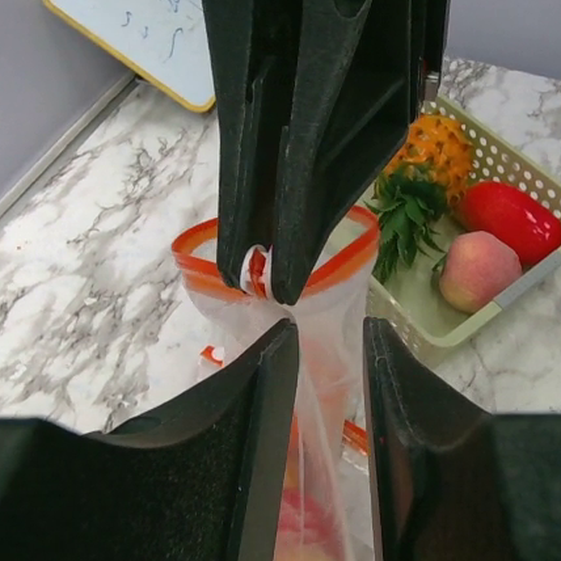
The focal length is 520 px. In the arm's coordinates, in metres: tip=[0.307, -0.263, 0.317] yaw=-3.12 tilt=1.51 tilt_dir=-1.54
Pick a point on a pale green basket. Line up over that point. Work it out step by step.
Pale green basket: at (433, 338)
Spot straight below the gripper: (354, 523)
Error right in the image ≈ 0.062 m
Error up in the image ≈ 0.113 m
Image right, in the arm's axes = (cos(yaw), sin(yaw)) = (cos(-3.12), sin(-3.12)) = (-1.000, -0.022)
Image up, in the arm's axes = (-sin(yaw), cos(yaw)) = (0.022, -1.000)
Move = error right × image right + error up × image up = 0.062 × (-1.000, -0.022) + 0.113 × (0.022, -1.000) = (-0.060, -0.114) m
Goal = tip + move = (0.307, -0.263) + (-0.060, -0.114) = (0.247, -0.377) m
Distance to move = √((-0.060)² + (-0.114)²) = 0.129 m
Lined up before the move (within 0.02 m)? 0.129 ≥ 0.02, so no
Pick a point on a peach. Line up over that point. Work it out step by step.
Peach: at (483, 265)
Spot straight below the gripper: (354, 523)
Error right in the image ≈ 0.114 m
Error up in the image ≈ 0.190 m
Image right, in the arm's axes = (cos(yaw), sin(yaw)) = (cos(-3.12), sin(-3.12)) = (-1.000, -0.022)
Image up, in the arm's axes = (-sin(yaw), cos(yaw)) = (0.022, -1.000)
Move = error right × image right + error up × image up = 0.114 × (-1.000, -0.022) + 0.190 × (0.022, -1.000) = (-0.110, -0.193) m
Goal = tip + move = (0.307, -0.263) + (-0.110, -0.193) = (0.197, -0.456) m
Distance to move = √((-0.110)² + (-0.193)²) = 0.222 m
Lined up before the move (within 0.02 m)? 0.222 ≥ 0.02, so no
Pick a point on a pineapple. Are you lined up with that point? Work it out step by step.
Pineapple: at (421, 184)
Spot straight below the gripper: (354, 523)
Error right in the image ≈ 0.066 m
Error up in the image ≈ 0.273 m
Image right, in the arm's axes = (cos(yaw), sin(yaw)) = (cos(-3.12), sin(-3.12)) = (-1.000, -0.022)
Image up, in the arm's axes = (-sin(yaw), cos(yaw)) = (0.022, -1.000)
Move = error right × image right + error up × image up = 0.066 × (-1.000, -0.022) + 0.273 × (0.022, -1.000) = (-0.060, -0.274) m
Goal = tip + move = (0.307, -0.263) + (-0.060, -0.274) = (0.247, -0.537) m
Distance to move = √((-0.060)² + (-0.274)²) = 0.280 m
Lined up (within 0.02 m)? 0.280 ≥ 0.02, so no
